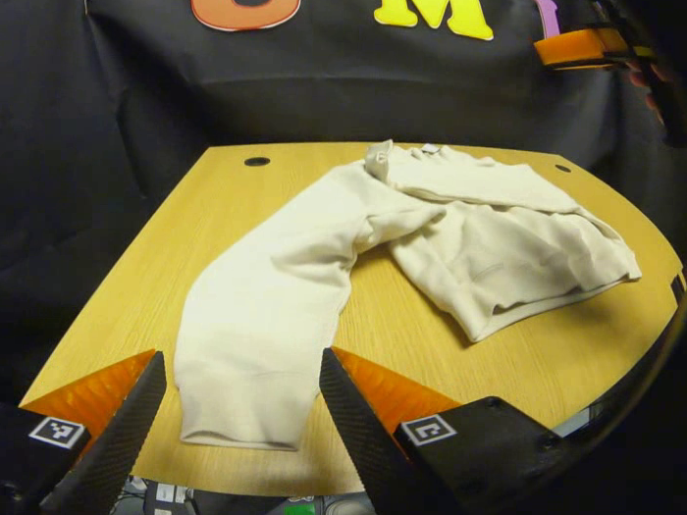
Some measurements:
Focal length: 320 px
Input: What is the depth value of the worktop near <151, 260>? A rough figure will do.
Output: 29 cm
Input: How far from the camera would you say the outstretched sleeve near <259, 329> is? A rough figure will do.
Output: 22 cm
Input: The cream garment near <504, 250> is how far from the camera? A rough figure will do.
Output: 29 cm
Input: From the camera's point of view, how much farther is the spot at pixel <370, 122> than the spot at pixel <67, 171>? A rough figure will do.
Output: 26 cm
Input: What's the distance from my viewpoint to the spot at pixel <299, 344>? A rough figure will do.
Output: 21 cm
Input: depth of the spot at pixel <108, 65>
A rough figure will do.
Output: 45 cm
